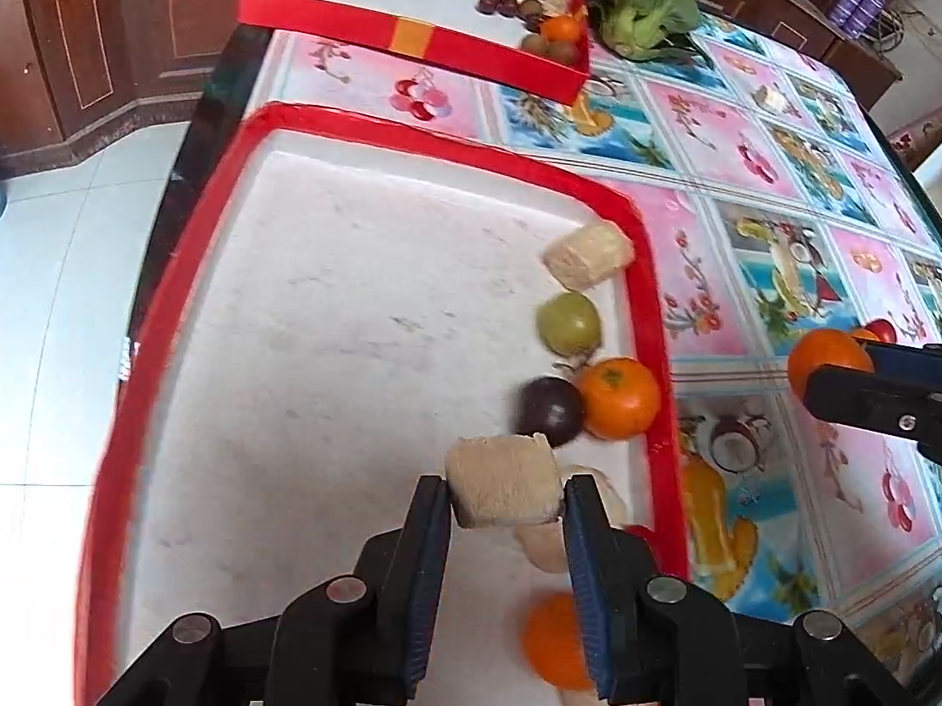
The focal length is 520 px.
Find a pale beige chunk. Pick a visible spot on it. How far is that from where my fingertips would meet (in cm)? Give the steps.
Where the fingertips would meet: pixel (503, 491), depth ~ 13.1 cm
Pale beige chunk: pixel (584, 256), depth ~ 24.1 cm
Ahead = object depth - fingertip depth = 24.1 - 13.1 = 11.0 cm
Right of the fingertips ~ 3.8 cm
Down from the fingertips ~ -8.1 cm
Distance = sqrt(ahead**2 + right**2 + down**2) = sqrt(11.0**2 + 3.8**2 + (-8.1)**2) = 14.2 cm
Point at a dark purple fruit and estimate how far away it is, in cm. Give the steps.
Location: (551, 409)
Edge pixels: (517, 407), (584, 415)
Size in pixels = sqrt((584 - 517)**2 + (415 - 407)**2) = 67 px
Physical size ~ 2.6 cm
Depth = focal length * physical size / size in pixels = 520 * 2.6 / 67 = 20.2 cm
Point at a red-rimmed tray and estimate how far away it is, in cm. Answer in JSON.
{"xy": [226, 497], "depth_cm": 15.9}
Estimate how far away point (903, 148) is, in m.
1.192
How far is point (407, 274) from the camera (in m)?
0.228
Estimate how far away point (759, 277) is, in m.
0.322
